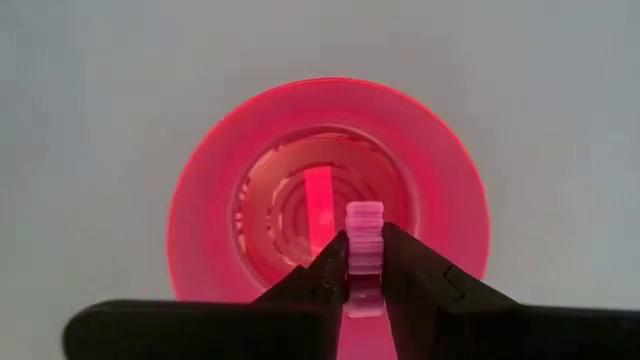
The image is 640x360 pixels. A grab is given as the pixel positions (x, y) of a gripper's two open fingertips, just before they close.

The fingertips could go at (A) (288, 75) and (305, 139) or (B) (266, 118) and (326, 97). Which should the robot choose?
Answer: A

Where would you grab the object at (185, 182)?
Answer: [[291, 67], [307, 145]]

